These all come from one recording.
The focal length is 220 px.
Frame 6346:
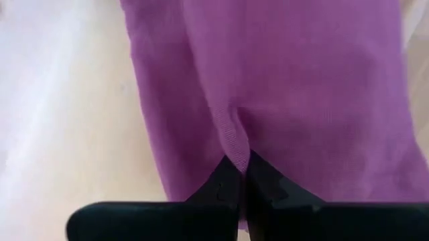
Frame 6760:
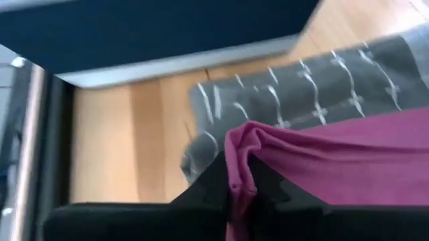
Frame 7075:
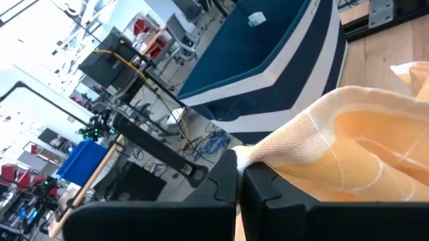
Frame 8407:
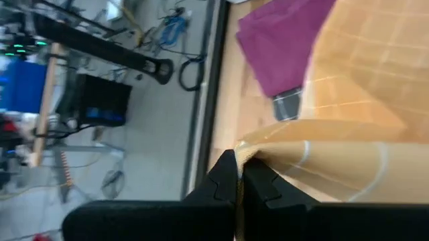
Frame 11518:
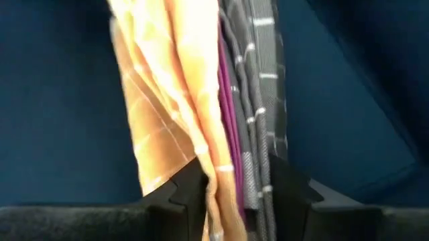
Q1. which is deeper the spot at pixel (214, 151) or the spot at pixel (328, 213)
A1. spot at pixel (214, 151)

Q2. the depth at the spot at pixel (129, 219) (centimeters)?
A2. 3

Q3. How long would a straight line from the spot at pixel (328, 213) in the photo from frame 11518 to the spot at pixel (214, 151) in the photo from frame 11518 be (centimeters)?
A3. 4

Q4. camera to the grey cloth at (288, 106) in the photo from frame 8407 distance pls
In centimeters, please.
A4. 33

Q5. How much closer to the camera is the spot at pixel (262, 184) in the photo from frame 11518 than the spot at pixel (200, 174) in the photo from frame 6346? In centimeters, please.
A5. 4

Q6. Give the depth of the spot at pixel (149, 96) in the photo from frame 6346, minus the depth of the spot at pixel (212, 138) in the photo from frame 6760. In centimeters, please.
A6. -3

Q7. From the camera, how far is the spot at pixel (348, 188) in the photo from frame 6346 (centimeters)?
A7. 12

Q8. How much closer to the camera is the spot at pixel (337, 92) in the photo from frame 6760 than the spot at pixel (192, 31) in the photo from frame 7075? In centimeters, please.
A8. 362

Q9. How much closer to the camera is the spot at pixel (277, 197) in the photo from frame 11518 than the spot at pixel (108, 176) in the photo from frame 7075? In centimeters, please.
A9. 239

